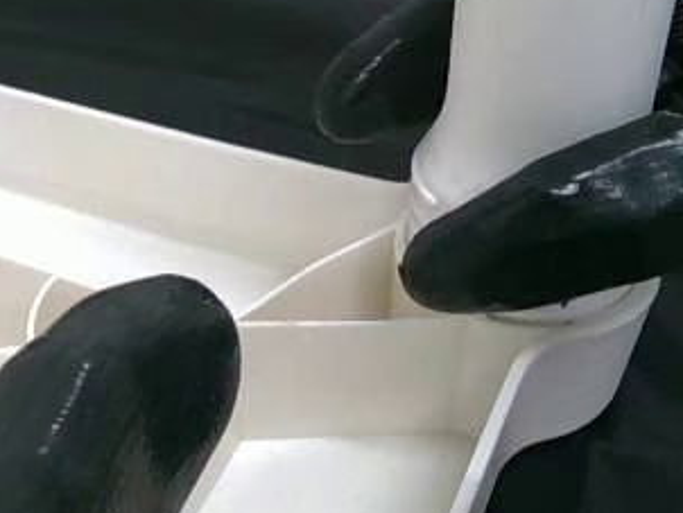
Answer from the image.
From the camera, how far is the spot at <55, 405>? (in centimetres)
Maybe 6.9 cm.
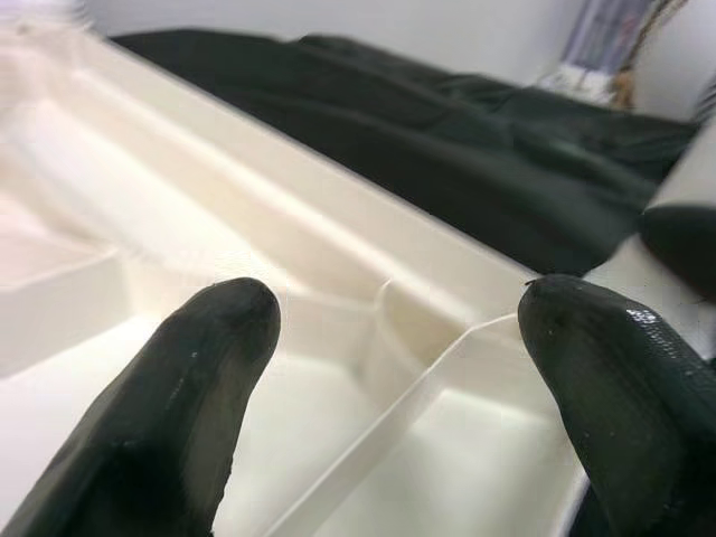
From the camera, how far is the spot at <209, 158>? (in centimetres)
Maybe 26.3 cm.
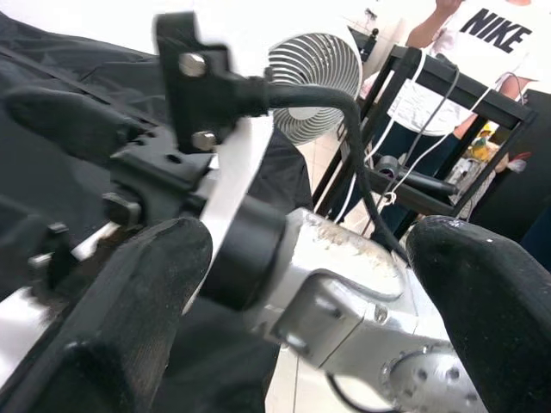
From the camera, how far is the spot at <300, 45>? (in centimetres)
Maybe 58.1 cm.
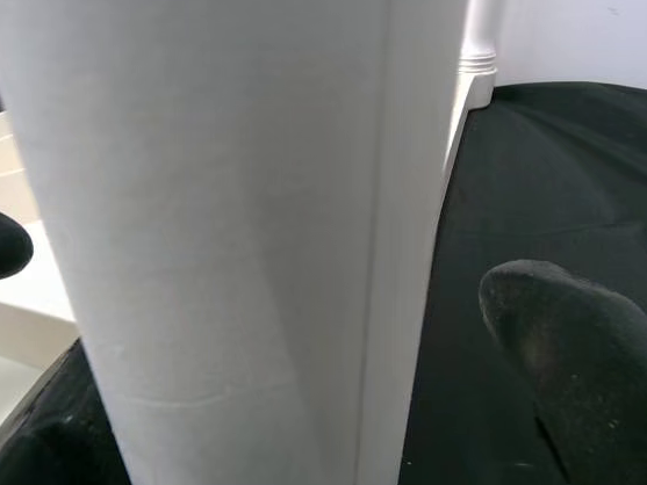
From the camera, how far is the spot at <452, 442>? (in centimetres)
Maybe 16.4 cm.
